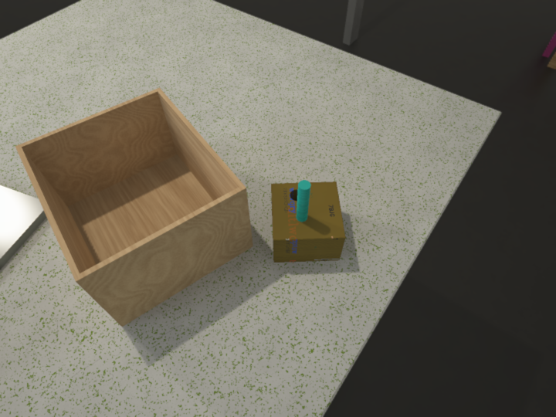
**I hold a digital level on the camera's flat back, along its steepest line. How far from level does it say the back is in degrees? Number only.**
36

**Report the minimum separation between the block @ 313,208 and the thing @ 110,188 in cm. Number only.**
2.4

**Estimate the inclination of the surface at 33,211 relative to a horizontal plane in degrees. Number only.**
0

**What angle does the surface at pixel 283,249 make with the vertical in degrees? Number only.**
0

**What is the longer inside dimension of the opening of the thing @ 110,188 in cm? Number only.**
17.8

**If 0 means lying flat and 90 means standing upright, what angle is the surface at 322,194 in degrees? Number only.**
0

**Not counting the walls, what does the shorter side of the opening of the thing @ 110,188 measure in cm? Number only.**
15.4

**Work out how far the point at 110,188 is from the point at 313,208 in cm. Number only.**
27.1

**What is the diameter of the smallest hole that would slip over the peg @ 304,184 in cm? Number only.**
1.2

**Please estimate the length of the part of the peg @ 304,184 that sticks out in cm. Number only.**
5.6

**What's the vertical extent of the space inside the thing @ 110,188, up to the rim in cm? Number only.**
10.6

